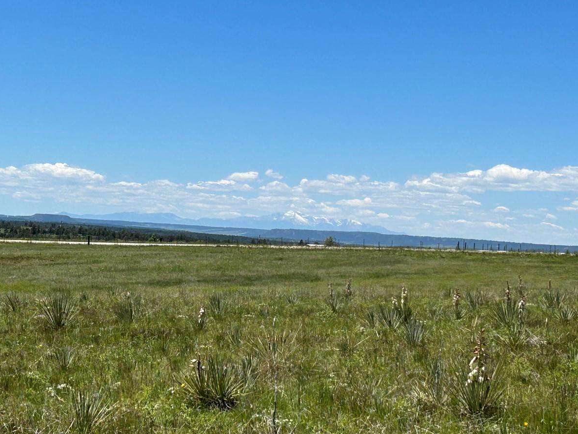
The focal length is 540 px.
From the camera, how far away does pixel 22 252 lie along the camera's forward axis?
67118mm

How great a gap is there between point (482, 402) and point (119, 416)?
429cm

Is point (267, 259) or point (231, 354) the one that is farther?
point (267, 259)

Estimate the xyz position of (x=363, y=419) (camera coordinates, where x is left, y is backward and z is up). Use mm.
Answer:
(-876, -6376, -2379)

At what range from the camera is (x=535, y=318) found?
13.2 metres

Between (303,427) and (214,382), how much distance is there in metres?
1.47

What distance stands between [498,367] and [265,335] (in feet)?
17.2

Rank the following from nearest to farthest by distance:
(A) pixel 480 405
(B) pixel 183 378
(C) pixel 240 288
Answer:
(A) pixel 480 405 < (B) pixel 183 378 < (C) pixel 240 288

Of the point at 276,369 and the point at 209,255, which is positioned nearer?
the point at 276,369

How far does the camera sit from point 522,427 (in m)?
5.85

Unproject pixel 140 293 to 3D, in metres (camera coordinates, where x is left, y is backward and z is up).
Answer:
(6.30, -23.27, -3.25)

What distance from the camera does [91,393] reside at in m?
7.20

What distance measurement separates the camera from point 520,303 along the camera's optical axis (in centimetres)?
1168

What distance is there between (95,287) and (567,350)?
26.4 metres

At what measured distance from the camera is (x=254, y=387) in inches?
300

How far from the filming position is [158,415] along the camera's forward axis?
6.65 metres

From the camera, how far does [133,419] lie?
6.44m

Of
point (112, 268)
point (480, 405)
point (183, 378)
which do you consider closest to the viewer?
point (480, 405)

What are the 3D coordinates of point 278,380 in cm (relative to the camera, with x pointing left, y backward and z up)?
(15, -808, -242)

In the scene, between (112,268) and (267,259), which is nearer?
(112,268)

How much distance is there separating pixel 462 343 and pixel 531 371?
2165mm

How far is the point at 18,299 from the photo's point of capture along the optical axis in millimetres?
18386

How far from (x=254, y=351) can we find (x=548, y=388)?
15.9ft
